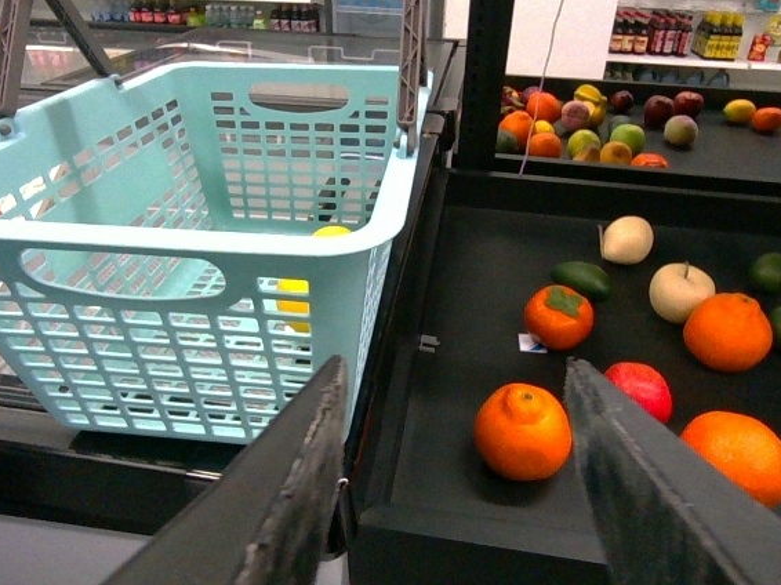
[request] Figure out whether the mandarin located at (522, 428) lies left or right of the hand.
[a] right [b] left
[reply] a
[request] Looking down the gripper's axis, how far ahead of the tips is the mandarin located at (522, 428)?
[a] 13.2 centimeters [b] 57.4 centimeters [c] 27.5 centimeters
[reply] c
